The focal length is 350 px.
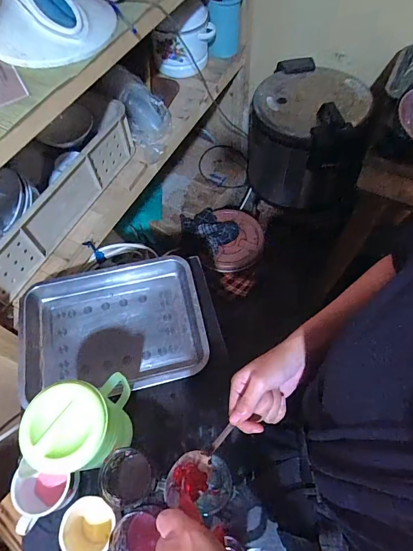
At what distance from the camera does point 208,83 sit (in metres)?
1.201

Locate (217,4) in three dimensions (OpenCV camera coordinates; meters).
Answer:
(0.038, -0.906, 1.165)

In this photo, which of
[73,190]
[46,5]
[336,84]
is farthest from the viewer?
[336,84]

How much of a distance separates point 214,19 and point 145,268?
98.9 cm

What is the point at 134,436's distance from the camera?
1.976 ft

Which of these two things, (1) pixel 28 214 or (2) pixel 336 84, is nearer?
(1) pixel 28 214

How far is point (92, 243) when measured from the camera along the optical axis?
2.959ft

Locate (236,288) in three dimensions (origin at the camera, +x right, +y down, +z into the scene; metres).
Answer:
(0.121, 0.053, 1.423)

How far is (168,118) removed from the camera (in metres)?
1.065

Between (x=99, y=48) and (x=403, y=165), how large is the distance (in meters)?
0.777

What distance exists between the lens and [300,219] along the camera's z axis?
4.669 ft

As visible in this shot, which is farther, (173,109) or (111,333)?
(173,109)

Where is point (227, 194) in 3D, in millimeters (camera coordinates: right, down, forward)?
(102, -391, 1684)

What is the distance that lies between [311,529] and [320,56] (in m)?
1.495

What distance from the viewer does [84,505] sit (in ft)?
1.833

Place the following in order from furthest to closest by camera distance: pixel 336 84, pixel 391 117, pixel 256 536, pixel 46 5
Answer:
pixel 336 84, pixel 391 117, pixel 46 5, pixel 256 536

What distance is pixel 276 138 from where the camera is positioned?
1109mm

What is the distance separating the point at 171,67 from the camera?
46.54 inches

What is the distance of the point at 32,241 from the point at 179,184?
38.30 inches

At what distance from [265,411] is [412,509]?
19.5cm

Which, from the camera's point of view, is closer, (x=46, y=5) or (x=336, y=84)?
(x=46, y=5)

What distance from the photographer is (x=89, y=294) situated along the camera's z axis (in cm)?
74.6

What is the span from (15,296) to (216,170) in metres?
1.274
